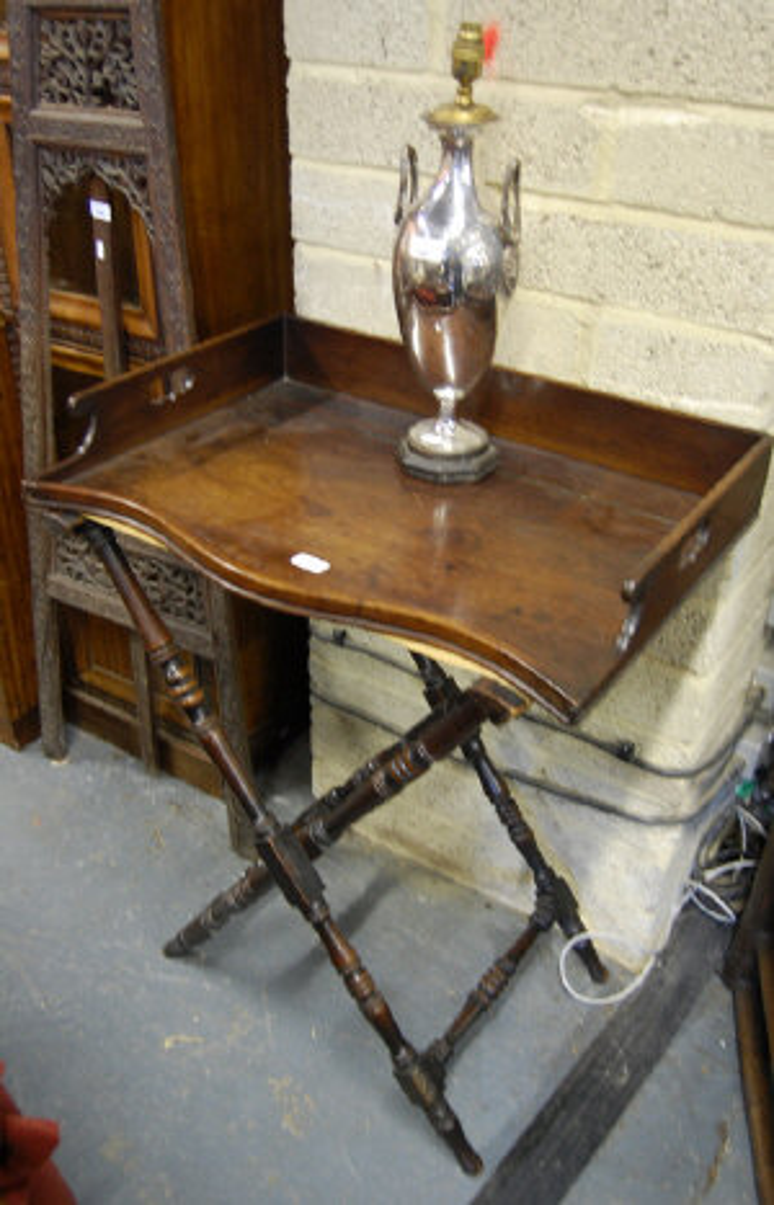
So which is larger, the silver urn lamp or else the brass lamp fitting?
The silver urn lamp.
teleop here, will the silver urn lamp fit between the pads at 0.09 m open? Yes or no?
No.
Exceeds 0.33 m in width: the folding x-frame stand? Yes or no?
Yes.
